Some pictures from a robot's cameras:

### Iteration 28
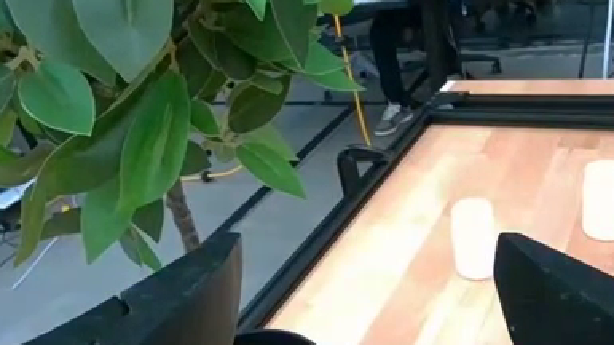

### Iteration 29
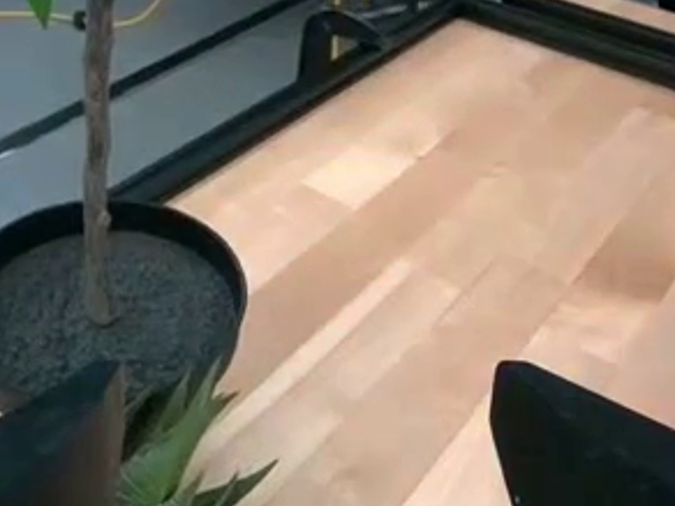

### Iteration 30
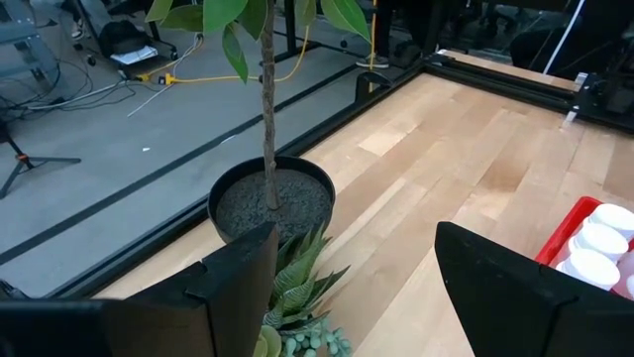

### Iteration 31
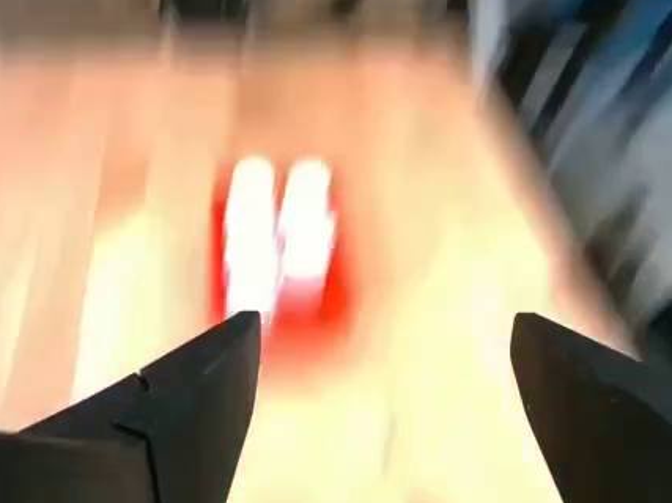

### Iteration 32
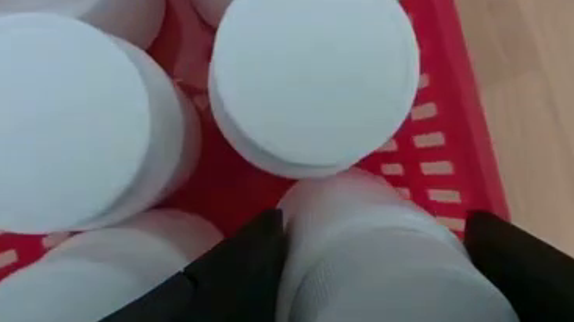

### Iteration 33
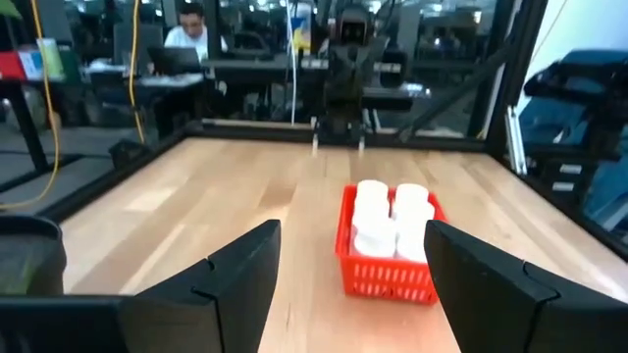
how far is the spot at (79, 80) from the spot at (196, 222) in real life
The segment joining the spot at (196, 222) and the spot at (79, 80) has a length of 227.6 centimetres.
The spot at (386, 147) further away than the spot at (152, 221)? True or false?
true
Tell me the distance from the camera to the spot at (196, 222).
The spot at (196, 222) is at a depth of 42.8 centimetres.
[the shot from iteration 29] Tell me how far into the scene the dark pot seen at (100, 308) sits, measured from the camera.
From where the picture was taken, the dark pot seen at (100, 308) is about 29.4 centimetres away.
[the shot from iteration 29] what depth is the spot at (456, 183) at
The camera depth at the spot at (456, 183) is 57.1 centimetres.
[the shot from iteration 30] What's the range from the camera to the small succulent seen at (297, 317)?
In camera coordinates, the small succulent seen at (297, 317) has a depth of 23.5 centimetres.
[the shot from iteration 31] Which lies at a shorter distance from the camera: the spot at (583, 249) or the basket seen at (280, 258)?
Checking the spot at (583, 249) against the basket seen at (280, 258), the one with less depth is the basket seen at (280, 258).
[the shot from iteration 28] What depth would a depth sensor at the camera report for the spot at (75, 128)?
The spot at (75, 128) appears at a camera distance of 12.8 centimetres.
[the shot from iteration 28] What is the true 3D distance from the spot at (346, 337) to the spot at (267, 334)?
The estimated distance from the spot at (267, 334) to the spot at (346, 337) is 13.3 centimetres.
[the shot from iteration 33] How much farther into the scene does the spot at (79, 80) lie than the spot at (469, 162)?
The extra depth of the spot at (79, 80) over the spot at (469, 162) is 136.6 centimetres.
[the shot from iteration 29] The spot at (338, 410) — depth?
The spot at (338, 410) lies at roughly 39.0 centimetres from the camera.
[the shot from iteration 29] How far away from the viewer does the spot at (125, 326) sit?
The spot at (125, 326) lies at roughly 30.1 centimetres from the camera.
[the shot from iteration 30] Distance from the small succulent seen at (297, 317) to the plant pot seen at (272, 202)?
Going straight from the plant pot seen at (272, 202) to the small succulent seen at (297, 317) covers 11.1 centimetres.
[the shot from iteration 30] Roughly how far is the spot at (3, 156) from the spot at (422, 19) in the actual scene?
The actual distance between the spot at (3, 156) and the spot at (422, 19) is close to 315.6 centimetres.
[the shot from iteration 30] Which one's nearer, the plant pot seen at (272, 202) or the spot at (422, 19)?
In the comparison between the plant pot seen at (272, 202) and the spot at (422, 19), the closer to the camera is the plant pot seen at (272, 202).
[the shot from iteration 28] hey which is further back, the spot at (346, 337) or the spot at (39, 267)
Measured from the camera, the farther of the spot at (346, 337) and the spot at (39, 267) is the spot at (39, 267).
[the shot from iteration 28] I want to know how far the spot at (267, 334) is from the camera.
The depth of the spot at (267, 334) is 36.9 centimetres.
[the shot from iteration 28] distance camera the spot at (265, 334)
The camera is separated from the spot at (265, 334) by 36.9 centimetres.
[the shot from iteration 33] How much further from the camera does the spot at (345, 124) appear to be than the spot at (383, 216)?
With the spot at (383, 216) set to zero depth, the spot at (345, 124) sits at 40.4 centimetres.
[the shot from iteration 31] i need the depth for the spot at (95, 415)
The range from the camera to the spot at (95, 415) is 6.6 centimetres.
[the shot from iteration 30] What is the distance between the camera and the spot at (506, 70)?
The spot at (506, 70) has a depth from the camera of 75.6 centimetres.
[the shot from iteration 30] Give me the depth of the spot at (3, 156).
The distance between the lens and the spot at (3, 156) is 210.6 centimetres.
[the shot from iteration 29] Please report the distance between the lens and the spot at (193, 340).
The depth of the spot at (193, 340) is 29.7 centimetres.
